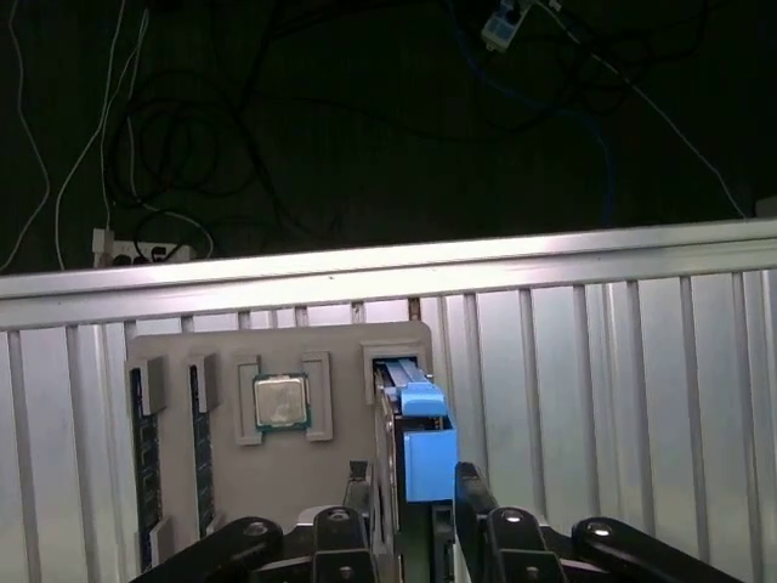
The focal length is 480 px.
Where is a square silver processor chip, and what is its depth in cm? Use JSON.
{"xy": [282, 402], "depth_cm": 31.6}
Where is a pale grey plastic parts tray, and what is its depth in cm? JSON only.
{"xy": [329, 345], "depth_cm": 32.9}
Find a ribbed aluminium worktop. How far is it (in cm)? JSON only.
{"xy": [584, 388], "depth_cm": 34.5}
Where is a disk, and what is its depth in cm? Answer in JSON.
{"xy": [418, 442], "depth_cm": 18.0}
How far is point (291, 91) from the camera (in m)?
1.16
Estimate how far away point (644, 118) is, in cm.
119.4
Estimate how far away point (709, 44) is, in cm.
120.1
